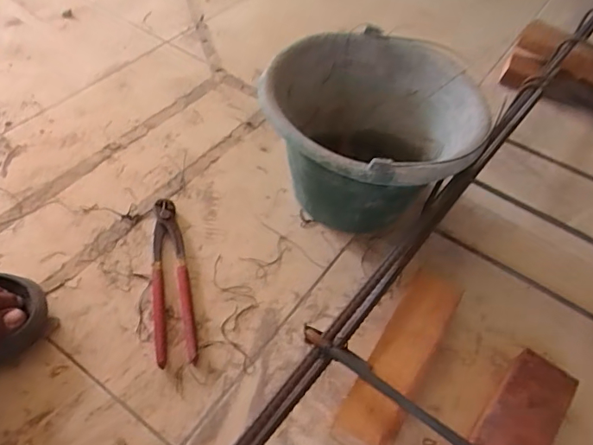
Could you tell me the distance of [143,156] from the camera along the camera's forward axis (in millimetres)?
716

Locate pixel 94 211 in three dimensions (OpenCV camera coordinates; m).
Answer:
(-0.266, -0.015, 0.630)

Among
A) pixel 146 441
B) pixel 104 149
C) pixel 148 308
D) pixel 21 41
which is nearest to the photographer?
pixel 146 441

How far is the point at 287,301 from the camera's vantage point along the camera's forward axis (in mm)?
585

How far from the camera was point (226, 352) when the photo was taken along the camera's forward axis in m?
0.534

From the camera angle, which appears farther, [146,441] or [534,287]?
[534,287]

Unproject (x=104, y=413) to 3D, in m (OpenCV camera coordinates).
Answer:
(-0.193, 0.192, 0.478)

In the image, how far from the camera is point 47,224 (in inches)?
24.60

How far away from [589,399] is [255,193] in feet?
1.568

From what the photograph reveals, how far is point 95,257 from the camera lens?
59.5 centimetres

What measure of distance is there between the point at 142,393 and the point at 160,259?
6.42 inches

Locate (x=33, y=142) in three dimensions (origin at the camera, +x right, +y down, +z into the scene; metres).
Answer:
(-0.394, -0.120, 0.718)

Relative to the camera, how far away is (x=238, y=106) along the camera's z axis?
81.5 centimetres

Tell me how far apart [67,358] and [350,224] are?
376 mm

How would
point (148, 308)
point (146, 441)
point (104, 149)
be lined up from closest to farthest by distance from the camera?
point (146, 441), point (148, 308), point (104, 149)

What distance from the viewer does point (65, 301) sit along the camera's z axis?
0.553 m

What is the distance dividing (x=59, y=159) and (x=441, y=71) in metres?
0.552

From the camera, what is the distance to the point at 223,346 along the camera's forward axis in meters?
0.539

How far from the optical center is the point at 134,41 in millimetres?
919

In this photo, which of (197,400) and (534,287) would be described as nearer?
(197,400)

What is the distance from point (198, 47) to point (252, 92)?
0.559ft

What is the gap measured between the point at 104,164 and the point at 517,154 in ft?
2.116

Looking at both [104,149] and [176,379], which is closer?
[176,379]
